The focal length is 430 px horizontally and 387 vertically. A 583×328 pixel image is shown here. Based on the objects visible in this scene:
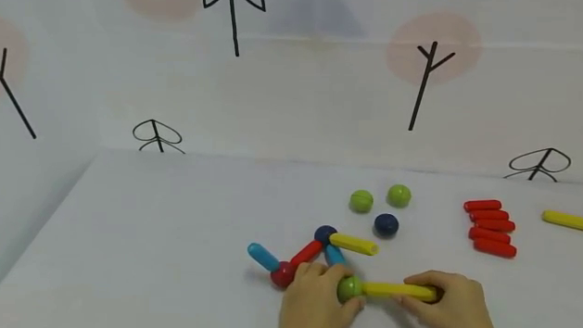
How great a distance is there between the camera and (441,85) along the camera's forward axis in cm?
58.9

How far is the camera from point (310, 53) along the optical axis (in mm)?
569

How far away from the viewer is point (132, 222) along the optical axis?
0.700 meters

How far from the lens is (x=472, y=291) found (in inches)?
18.98

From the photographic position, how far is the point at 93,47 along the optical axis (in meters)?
0.603

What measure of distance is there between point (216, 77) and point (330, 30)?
18.8cm

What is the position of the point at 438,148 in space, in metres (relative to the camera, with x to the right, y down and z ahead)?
(0.231, -0.028, 0.691)

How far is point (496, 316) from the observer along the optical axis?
1.745ft

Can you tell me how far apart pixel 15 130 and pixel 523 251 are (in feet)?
2.400

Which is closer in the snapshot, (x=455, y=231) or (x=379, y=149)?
(x=455, y=231)

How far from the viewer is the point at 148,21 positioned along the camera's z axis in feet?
1.839

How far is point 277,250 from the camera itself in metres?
0.668

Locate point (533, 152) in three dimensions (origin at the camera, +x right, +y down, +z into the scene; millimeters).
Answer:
(369, -20, 673)

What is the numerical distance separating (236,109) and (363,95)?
0.200 meters

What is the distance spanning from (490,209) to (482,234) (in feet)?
0.173

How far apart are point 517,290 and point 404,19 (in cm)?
39.1

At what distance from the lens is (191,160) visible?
30.43 inches

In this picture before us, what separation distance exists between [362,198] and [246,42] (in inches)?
12.10

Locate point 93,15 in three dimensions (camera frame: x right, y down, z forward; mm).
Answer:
(-268, -222, 560)
